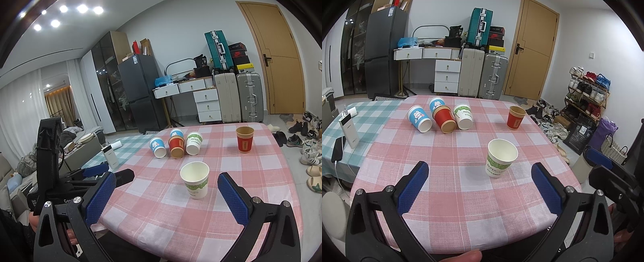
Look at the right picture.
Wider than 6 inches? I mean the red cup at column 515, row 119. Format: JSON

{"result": false}

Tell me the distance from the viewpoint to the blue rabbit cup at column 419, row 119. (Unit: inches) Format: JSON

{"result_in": 14.9}

